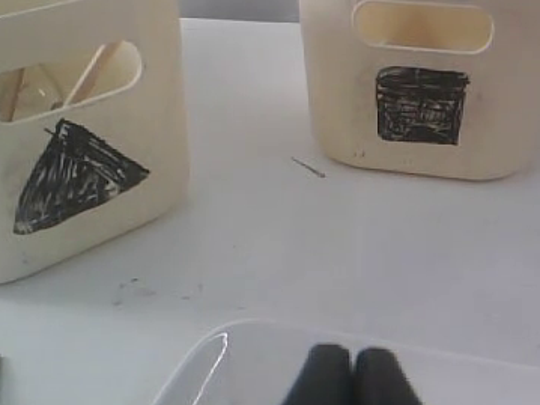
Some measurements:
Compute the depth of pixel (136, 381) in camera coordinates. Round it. 37 centimeters.
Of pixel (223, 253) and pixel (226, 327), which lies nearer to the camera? Pixel (226, 327).
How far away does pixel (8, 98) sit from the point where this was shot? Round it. 58 centimeters.
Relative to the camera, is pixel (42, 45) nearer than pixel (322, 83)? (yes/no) Yes.
